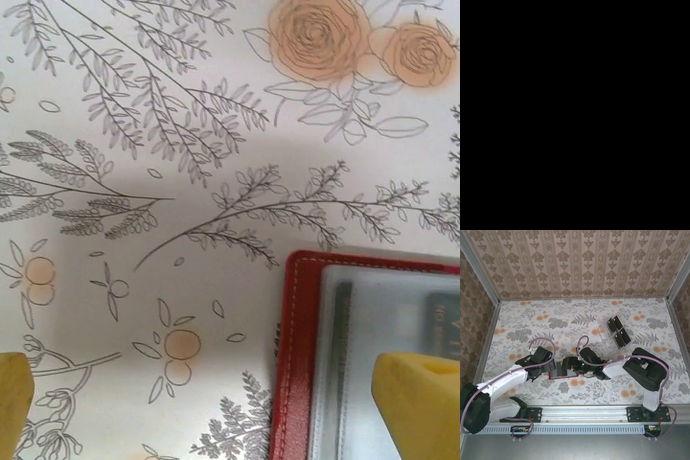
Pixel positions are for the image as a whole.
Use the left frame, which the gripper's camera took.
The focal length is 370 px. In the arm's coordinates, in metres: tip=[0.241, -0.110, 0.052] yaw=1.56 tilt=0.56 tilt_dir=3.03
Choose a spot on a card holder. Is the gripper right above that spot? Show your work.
Card holder: at (294, 354)
Spot straight below the gripper: (208, 337)
Gap right in the picture ≈ 0.030 m
Gap up in the picture ≈ -0.007 m
Picture right, in the arm's axes = (cos(yaw), sin(yaw)) = (cos(1.56), sin(1.56)) = (0.011, 1.000)
Picture up, in the arm's axes = (-sin(yaw), cos(yaw)) = (-1.000, 0.011)
Move = gap right * picture right + gap up * picture up = 0.030 * (0.011, 1.000) + (-0.007) * (-1.000, 0.011) = (0.007, 0.030) m
New position = tip + move = (0.241, -0.110) + (0.007, 0.030) = (0.248, -0.080) m
Length of the move = sqrt(0.007^2 + 0.030^2) = 0.031 m
Lined up (within 0.02 m)? 0.031 >= 0.02, so no
